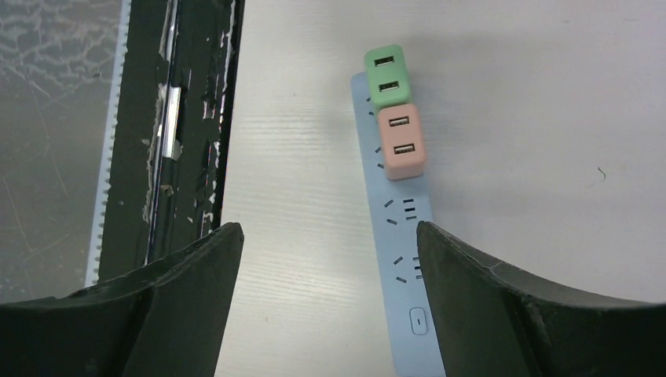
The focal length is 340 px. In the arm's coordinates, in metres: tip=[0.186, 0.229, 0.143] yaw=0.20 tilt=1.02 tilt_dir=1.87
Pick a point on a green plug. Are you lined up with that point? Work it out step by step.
Green plug: at (387, 74)
Spot straight below the gripper: (356, 230)
Offset right in the image: about 0.028 m
Offset up in the image: about 0.098 m
Image right, in the arm's axes = (cos(yaw), sin(yaw)) = (cos(0.20), sin(0.20)) = (0.980, 0.199)
Image up, in the arm's axes = (-sin(yaw), cos(yaw)) = (-0.199, 0.980)
Move = offset right * image right + offset up * image up = 0.028 * (0.980, 0.199) + 0.098 * (-0.199, 0.980) = (0.008, 0.102) m
Target = tip + move = (0.186, 0.229) + (0.008, 0.102) = (0.194, 0.331) m
Distance to move = sqrt(0.008^2 + 0.102^2) = 0.102 m
Lined up (within 0.02 m)? 0.102 >= 0.02, so no
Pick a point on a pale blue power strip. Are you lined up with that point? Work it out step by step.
Pale blue power strip: at (398, 198)
Spot straight below the gripper: (356, 230)
Offset right in the image: about 0.034 m
Offset up in the image: about 0.023 m
Image right, in the arm's axes = (cos(yaw), sin(yaw)) = (cos(0.20), sin(0.20)) = (0.980, 0.199)
Image up, in the arm's axes = (-sin(yaw), cos(yaw)) = (-0.199, 0.980)
Move = offset right * image right + offset up * image up = 0.034 * (0.980, 0.199) + 0.023 * (-0.199, 0.980) = (0.029, 0.029) m
Target = tip + move = (0.186, 0.229) + (0.029, 0.029) = (0.215, 0.258) m
Distance to move = sqrt(0.029^2 + 0.029^2) = 0.041 m
Lined up (within 0.02 m)? 0.041 >= 0.02, so no
